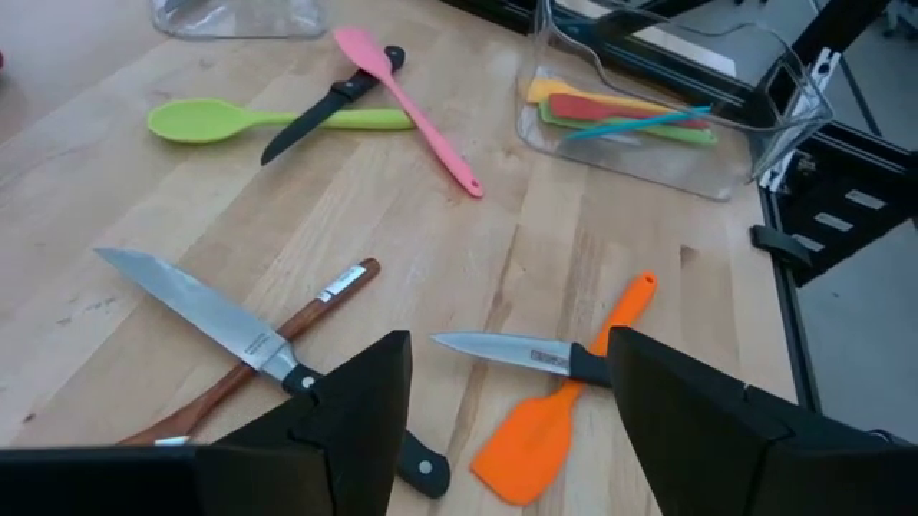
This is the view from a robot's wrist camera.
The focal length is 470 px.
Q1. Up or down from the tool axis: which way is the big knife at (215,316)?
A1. down

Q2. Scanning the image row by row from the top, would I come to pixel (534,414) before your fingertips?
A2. no

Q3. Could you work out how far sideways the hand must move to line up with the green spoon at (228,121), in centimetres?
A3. left by 17.9 centimetres

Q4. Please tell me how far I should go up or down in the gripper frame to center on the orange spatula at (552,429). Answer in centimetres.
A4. down by 12.3 centimetres

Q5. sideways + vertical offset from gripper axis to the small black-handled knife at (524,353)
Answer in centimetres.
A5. right by 2.6 centimetres and down by 8.9 centimetres

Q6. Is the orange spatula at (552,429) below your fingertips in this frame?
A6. yes

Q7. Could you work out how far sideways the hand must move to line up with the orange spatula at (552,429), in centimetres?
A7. right by 4.0 centimetres

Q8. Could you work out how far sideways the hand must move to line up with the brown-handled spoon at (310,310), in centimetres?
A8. left by 9.8 centimetres

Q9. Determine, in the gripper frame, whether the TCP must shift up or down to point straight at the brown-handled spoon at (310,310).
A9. down

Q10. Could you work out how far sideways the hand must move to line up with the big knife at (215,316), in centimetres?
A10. left by 13.9 centimetres

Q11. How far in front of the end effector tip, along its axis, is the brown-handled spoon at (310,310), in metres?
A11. approximately 0.143 metres

